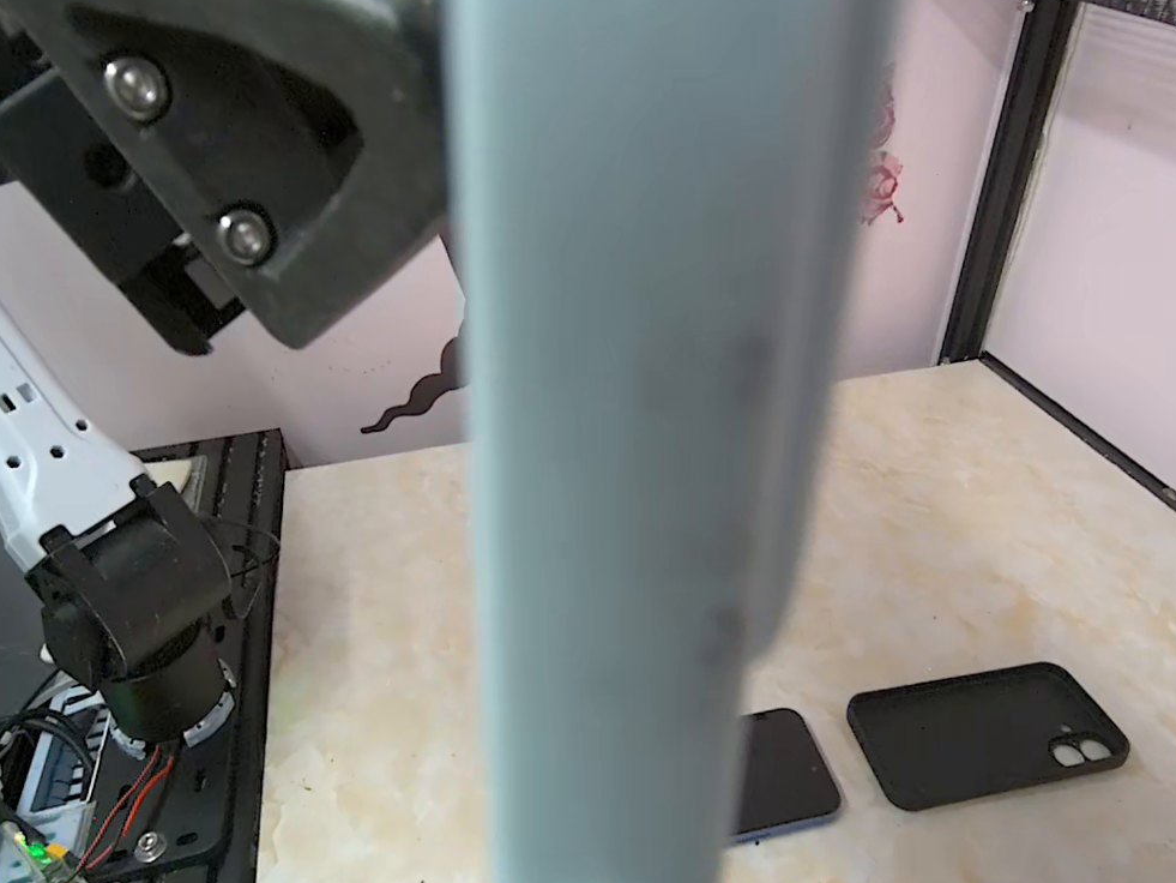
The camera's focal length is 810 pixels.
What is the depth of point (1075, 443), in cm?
72.8
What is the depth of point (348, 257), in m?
0.102
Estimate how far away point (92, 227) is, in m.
0.133
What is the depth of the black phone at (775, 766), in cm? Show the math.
True span ≈ 6.8 cm
Edge pixels: (762, 712), (791, 832)
Span in pixels = sqrt((791 - 762)^2 + (832 - 712)^2) = 123 px
Distance = focal length * true span / span in pixels = 810 * 6.8 / 123 = 44.8 cm
